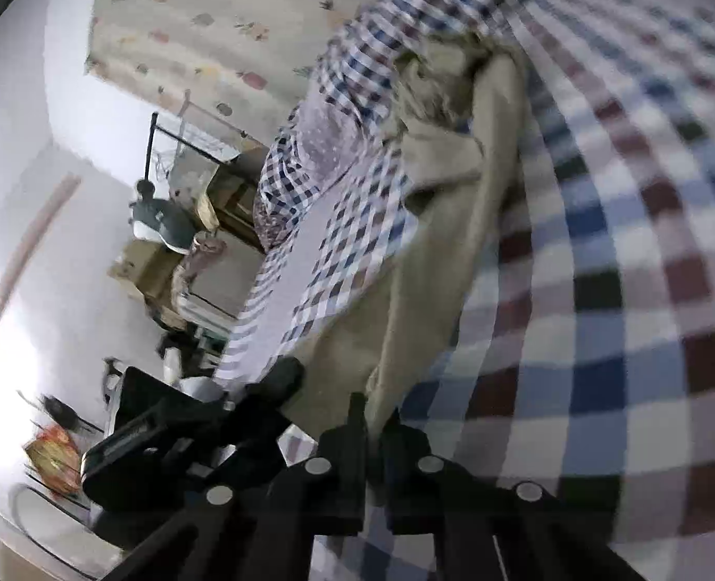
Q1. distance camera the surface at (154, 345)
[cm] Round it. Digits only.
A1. 172

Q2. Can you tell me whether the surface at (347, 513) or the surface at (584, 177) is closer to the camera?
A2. surface at (347, 513)

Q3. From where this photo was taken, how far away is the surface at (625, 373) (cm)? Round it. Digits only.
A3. 8

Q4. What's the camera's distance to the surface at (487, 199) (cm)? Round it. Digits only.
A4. 18

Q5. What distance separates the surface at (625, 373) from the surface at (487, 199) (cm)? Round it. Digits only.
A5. 13

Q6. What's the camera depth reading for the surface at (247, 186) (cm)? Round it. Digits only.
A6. 151

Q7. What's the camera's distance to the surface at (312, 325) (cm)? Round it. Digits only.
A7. 41

